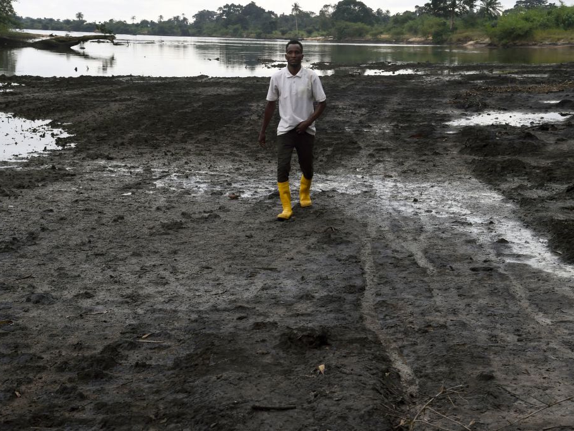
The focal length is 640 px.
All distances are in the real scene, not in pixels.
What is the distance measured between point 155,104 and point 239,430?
1440 cm

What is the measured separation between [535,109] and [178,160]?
31.8 ft

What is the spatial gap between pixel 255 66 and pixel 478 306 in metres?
34.2

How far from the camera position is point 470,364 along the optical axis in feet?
12.3

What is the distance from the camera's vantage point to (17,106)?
16.0 meters

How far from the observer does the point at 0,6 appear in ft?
176

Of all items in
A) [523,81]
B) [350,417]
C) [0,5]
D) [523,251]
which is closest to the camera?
[350,417]

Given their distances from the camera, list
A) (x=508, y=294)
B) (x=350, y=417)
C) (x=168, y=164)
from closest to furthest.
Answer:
(x=350, y=417)
(x=508, y=294)
(x=168, y=164)

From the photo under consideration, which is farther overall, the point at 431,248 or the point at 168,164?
the point at 168,164

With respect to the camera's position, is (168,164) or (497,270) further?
(168,164)

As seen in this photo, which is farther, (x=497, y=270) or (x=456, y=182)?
(x=456, y=182)

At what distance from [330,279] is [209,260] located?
115cm

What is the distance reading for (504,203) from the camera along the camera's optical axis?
24.5 ft

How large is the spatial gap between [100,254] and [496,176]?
5504mm

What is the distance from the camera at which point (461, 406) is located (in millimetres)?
3342

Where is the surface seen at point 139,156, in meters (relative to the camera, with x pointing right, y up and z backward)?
(-2.39, 0.96, -10.39)

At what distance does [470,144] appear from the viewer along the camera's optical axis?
35.3ft

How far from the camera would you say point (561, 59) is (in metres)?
41.3

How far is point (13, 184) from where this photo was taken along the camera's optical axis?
8.32 m

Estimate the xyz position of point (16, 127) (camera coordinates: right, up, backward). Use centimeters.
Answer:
(-545, 176, -1295)

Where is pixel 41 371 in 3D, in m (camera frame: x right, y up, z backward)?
(-1.43, -0.91, -3.75)

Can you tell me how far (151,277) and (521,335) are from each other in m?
2.89

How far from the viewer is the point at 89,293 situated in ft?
16.2
